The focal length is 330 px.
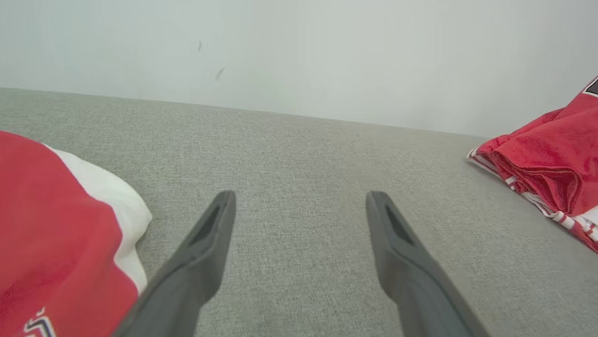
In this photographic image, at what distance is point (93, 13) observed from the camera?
41.0 cm

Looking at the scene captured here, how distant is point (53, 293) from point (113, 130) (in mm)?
184

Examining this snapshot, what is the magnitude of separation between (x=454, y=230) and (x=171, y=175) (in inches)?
8.89

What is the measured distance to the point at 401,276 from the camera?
0.075 meters

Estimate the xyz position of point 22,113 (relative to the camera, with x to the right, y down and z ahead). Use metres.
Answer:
(-0.235, -0.047, 0.270)

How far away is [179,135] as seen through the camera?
0.953ft

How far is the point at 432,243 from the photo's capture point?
0.796 ft

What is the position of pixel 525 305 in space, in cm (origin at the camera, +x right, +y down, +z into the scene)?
(15.7, 9.4, 21.5)

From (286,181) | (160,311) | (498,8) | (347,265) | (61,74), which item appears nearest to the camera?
(160,311)

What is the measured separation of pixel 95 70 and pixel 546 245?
0.561m

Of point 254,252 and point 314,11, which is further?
point 314,11

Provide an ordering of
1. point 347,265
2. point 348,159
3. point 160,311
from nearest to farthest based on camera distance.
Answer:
point 160,311 → point 347,265 → point 348,159

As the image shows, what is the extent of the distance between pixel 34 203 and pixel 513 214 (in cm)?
38.2

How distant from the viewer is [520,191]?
36.1cm

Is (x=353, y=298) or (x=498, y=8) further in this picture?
(x=498, y=8)

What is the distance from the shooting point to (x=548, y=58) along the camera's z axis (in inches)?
27.67

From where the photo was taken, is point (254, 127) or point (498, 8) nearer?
point (254, 127)

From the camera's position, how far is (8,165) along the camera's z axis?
0.182 meters

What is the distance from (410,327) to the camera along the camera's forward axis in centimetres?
6.8

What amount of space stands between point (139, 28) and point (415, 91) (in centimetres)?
47.9

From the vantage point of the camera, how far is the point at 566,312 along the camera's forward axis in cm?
21.9

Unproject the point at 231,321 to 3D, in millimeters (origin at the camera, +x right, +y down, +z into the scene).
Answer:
(-33, 75, 154)

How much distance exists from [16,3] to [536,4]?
2.730 ft
